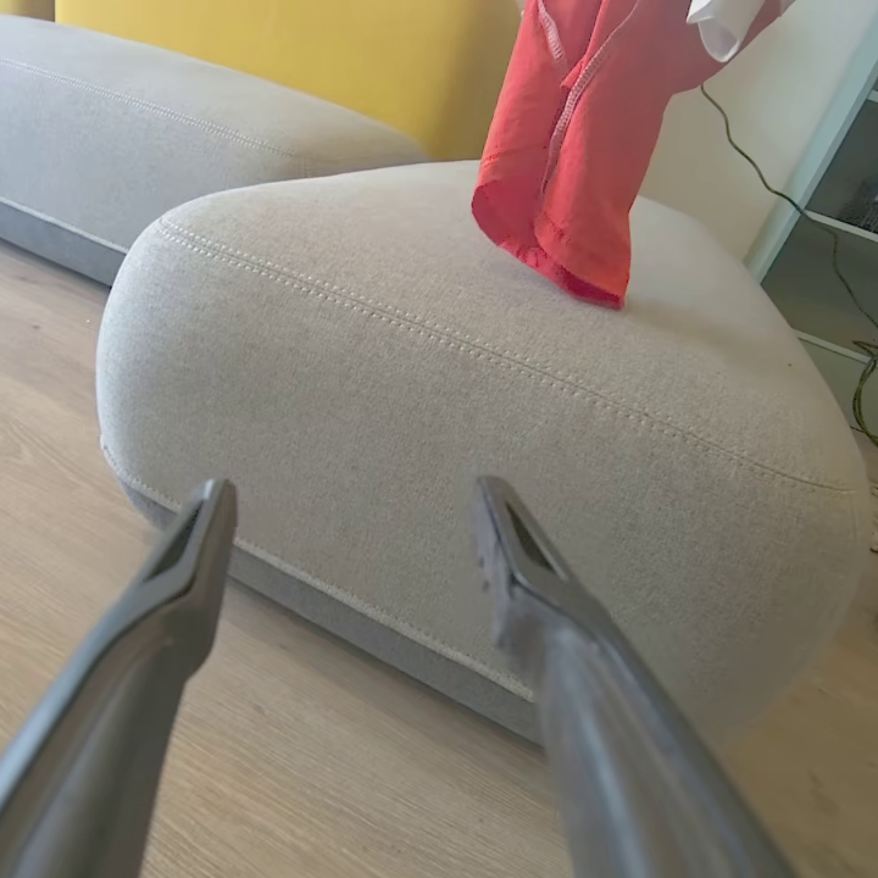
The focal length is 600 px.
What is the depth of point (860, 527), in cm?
33.9
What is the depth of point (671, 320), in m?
0.410
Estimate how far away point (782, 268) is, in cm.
138.4
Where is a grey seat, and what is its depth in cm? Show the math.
Position in the image: (450, 403)
Edges: (146, 230), (846, 607)
Apparent size = √((846 − 146)² + (607 − 230)²) = 795 px
Physical size ≈ 51.7 cm
Depth = focal length × physical size ÷ apparent size = 600 × 51.7 ÷ 795 = 39.0 cm
